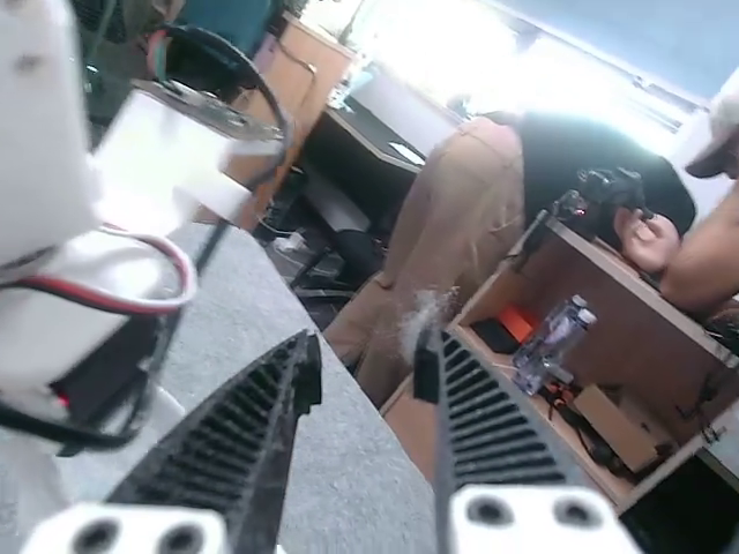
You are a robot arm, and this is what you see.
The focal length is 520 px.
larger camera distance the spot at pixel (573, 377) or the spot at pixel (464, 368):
spot at pixel (573, 377)
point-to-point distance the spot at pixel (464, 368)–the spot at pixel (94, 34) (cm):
227.2
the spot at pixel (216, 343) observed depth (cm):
54.0
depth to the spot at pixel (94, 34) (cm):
193.7
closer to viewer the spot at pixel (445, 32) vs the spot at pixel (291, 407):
spot at pixel (291, 407)
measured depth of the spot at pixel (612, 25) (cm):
162.0
